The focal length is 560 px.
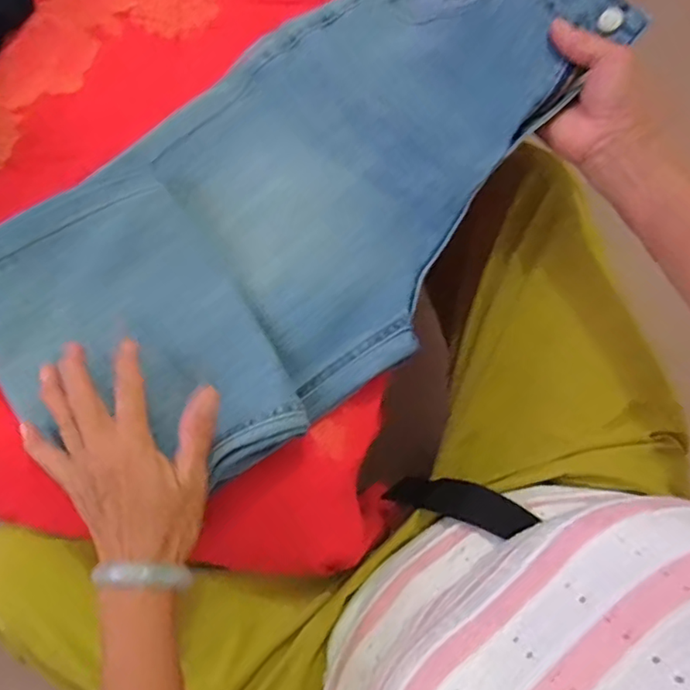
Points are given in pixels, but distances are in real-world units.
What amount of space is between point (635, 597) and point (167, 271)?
14.41 inches

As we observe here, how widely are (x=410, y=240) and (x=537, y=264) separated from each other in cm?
13.4

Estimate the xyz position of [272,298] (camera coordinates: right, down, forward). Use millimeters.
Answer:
(-59, -38, 448)

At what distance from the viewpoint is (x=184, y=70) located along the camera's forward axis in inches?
20.14

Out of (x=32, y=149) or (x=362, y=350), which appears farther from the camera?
(x=32, y=149)

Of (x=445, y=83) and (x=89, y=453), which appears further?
(x=445, y=83)

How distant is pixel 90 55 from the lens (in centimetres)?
49.5

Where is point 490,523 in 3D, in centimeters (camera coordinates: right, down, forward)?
(10.8, 13.3, 43.6)

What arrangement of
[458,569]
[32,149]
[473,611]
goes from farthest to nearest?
1. [32,149]
2. [458,569]
3. [473,611]

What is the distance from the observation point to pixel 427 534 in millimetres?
466

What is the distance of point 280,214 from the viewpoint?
0.464 m

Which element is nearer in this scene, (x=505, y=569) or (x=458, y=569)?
(x=505, y=569)

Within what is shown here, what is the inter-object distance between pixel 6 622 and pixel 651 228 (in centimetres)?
58.2

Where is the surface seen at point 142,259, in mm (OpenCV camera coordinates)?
(-162, -69, 441)

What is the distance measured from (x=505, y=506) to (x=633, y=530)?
0.582ft

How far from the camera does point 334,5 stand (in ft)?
1.653

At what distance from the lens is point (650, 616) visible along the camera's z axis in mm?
232

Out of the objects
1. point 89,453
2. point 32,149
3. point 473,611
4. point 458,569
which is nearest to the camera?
point 473,611

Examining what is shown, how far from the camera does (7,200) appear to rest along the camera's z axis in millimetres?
466

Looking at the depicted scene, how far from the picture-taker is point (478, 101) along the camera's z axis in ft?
1.481

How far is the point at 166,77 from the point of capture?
0.509 m

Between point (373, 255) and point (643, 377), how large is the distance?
26.5cm

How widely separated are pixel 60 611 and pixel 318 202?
1.258ft
